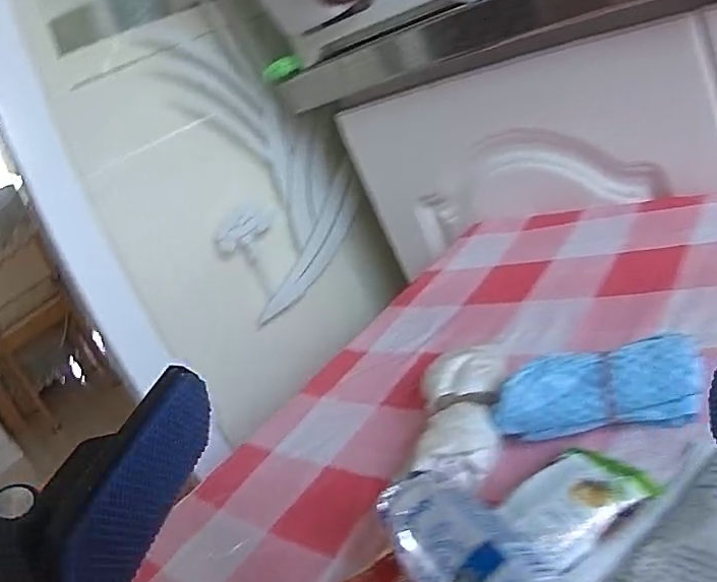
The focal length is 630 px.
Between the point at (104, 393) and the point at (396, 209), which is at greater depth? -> the point at (104, 393)
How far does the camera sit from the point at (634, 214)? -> 45.9 cm
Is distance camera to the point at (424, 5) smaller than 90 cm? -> yes
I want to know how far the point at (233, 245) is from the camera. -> 69.0 cm
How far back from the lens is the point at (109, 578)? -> 7.9 cm
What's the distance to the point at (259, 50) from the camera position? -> 68.7 cm
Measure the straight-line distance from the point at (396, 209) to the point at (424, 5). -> 23.9 cm
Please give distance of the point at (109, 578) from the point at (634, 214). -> 46.9 cm
